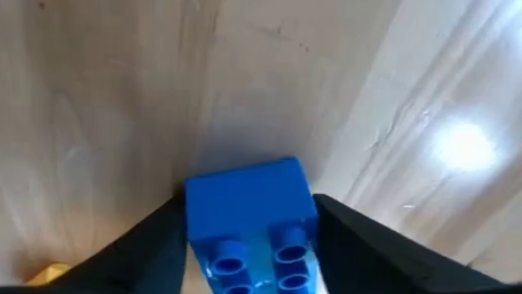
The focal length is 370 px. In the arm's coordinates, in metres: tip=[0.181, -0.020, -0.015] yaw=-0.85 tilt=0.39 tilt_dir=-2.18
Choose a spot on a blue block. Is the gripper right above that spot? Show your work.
Blue block: pixel (252, 224)
Going straight down, the gripper lands at: (252, 208)
Gap right in the picture ≈ -0.004 m
Gap up in the picture ≈ 0.015 m, after correcting for the viewing angle (in raw pixels, the point is below the landing spot)
Picture right, in the arm's axes = (cos(yaw), sin(yaw)) = (cos(-0.85), sin(-0.85)) = (0.660, -0.751)
Picture up, in the arm's axes = (-sin(yaw), cos(yaw)) = (0.751, 0.660)
Move = gap right * picture right + gap up * picture up = -0.004 * (0.660, -0.751) + 0.015 * (0.751, 0.660) = (0.009, 0.013) m
Target = tip + move = (0.181, -0.020) + (0.009, 0.013) = (0.190, -0.007) m
Length of the move = sqrt(0.009^2 + 0.013^2) = 0.016 m
Lined up (within 0.02 m)? 0.016 < 0.02, so yes
